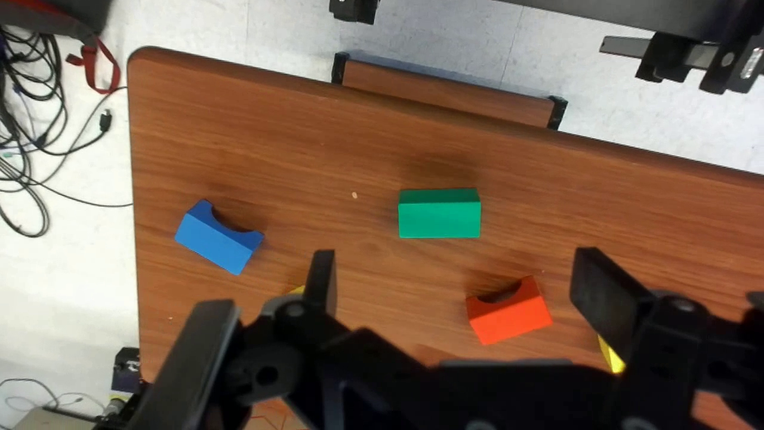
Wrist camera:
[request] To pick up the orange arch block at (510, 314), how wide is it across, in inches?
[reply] 1.6 inches.
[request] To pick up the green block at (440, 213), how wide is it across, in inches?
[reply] 1.5 inches.
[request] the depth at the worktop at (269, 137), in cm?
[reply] 34.7 centimetres.
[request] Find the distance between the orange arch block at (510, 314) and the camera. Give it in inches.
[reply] 13.6 inches.
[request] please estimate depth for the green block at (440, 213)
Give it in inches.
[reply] 12.6 inches.
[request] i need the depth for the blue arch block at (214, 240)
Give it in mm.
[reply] 349 millimetres.
